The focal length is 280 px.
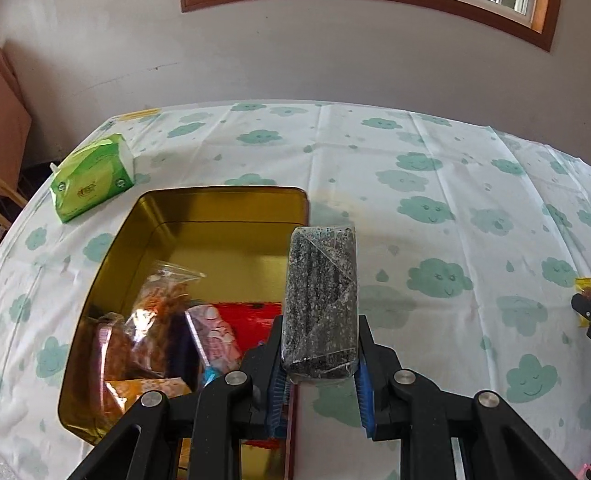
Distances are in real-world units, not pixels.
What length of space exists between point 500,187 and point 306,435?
39.4 centimetres

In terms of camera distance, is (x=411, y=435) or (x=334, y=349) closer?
(x=411, y=435)

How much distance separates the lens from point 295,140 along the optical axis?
1.310 feet

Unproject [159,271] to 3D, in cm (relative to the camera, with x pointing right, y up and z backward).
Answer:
(-11.7, -2.5, -22.1)

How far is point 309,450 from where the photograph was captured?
0.155 m

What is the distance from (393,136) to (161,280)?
380 millimetres

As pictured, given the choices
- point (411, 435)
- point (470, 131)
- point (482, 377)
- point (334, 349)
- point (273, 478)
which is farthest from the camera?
point (470, 131)

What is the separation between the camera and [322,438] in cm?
16.1

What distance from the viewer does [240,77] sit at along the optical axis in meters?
1.064

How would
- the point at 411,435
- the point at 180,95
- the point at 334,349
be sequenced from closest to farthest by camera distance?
1. the point at 411,435
2. the point at 334,349
3. the point at 180,95

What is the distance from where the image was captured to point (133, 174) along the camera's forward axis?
36.7 cm

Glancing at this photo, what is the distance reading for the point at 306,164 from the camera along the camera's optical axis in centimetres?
35.8

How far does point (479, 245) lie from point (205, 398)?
0.298 meters

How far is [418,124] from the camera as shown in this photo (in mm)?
436

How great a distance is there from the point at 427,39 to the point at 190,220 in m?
1.093

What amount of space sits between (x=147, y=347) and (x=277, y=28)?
3.779ft

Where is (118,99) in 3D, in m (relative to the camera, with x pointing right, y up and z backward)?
(-0.972, 0.762, -1.180)

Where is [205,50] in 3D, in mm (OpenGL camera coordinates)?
(-405, 814, -978)

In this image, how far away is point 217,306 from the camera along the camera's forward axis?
221 mm

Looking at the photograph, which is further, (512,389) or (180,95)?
(180,95)

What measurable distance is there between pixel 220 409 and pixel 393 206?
284mm

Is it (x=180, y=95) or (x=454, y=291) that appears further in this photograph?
(x=180, y=95)

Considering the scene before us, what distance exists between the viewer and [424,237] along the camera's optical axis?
27.1cm
